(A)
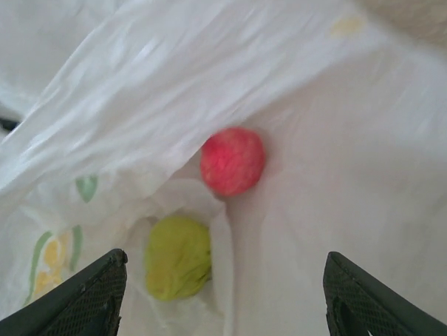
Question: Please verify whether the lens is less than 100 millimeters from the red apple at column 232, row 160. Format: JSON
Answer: {"value": false}

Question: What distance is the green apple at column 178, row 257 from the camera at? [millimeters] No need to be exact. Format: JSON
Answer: {"value_mm": 249}

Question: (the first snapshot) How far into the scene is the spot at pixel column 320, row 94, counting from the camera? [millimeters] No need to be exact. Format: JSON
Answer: {"value_mm": 275}

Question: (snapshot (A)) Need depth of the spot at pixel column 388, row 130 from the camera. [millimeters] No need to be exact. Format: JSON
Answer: {"value_mm": 229}

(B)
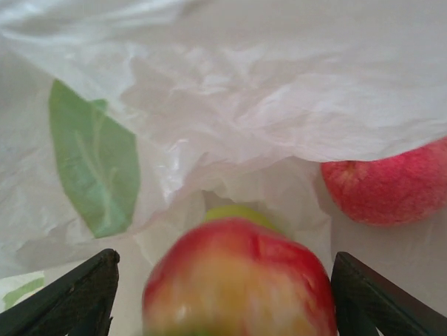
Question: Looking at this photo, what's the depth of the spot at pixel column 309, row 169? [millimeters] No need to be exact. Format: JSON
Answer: {"value_mm": 188}

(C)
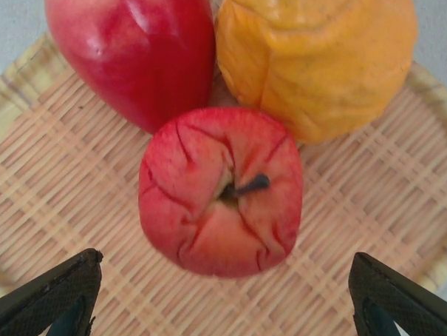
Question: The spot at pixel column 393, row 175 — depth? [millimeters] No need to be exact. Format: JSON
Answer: {"value_mm": 131}

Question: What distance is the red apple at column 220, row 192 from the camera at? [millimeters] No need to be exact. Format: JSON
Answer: {"value_mm": 87}

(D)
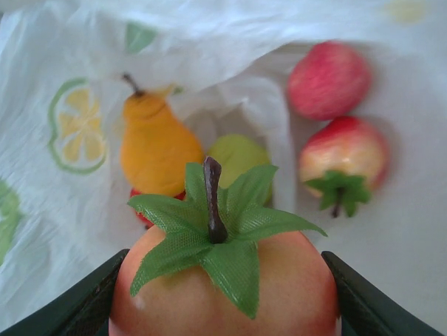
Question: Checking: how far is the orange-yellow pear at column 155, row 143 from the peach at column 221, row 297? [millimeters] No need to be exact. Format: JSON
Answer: {"value_mm": 168}

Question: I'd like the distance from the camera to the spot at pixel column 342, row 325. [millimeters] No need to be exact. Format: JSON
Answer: {"value_mm": 78}

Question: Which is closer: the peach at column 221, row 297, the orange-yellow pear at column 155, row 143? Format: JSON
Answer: {"value": "peach"}

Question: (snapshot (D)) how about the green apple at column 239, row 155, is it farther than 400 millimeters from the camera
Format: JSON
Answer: {"value": false}

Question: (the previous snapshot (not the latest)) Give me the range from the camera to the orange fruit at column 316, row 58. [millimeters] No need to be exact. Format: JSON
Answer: {"value_mm": 73}

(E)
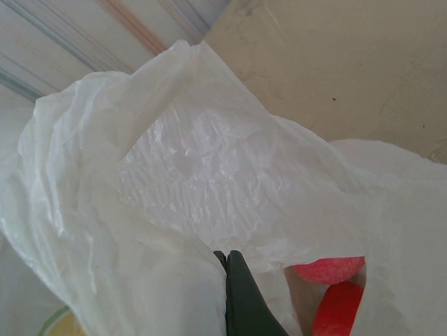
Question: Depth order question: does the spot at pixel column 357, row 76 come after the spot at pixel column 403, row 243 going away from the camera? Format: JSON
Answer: {"value": true}

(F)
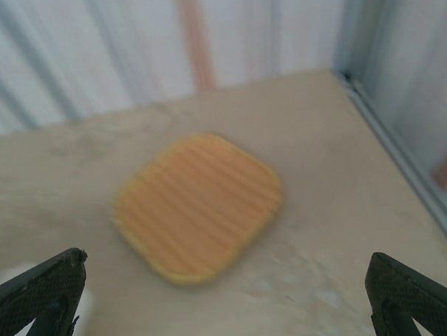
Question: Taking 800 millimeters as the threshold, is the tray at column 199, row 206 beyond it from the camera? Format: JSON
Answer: {"value": false}

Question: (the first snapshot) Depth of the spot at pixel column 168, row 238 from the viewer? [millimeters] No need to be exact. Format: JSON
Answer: {"value_mm": 257}

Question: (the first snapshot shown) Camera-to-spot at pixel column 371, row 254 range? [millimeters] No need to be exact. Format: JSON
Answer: {"value_mm": 205}

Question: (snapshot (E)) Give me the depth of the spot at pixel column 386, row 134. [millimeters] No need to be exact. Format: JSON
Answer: {"value_mm": 284}

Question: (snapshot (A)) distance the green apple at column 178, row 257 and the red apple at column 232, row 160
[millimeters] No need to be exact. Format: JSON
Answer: {"value_mm": 96}

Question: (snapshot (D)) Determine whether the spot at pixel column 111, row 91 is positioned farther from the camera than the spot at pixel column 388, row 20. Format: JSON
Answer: {"value": false}

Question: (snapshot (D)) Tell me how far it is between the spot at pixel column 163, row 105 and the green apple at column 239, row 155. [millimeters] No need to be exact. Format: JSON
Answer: {"value_mm": 69}

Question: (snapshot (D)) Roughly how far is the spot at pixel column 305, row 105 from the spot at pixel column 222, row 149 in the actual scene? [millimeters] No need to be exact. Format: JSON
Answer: {"value_mm": 75}

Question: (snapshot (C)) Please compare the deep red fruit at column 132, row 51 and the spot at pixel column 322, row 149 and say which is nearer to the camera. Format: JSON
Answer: {"value": "deep red fruit at column 132, row 51"}

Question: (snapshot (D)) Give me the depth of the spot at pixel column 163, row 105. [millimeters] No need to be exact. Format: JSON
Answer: {"value_mm": 219}

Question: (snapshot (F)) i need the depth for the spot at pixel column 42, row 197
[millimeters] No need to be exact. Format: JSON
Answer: {"value_mm": 455}

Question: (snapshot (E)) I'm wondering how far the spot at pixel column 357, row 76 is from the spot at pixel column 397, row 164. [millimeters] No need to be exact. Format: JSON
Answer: {"value_mm": 127}

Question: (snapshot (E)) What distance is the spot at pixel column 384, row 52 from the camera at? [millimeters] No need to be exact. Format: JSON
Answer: {"value_mm": 327}

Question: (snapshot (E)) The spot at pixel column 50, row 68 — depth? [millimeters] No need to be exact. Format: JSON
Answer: {"value_mm": 541}

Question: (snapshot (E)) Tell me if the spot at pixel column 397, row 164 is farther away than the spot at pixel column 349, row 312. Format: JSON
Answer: {"value": true}

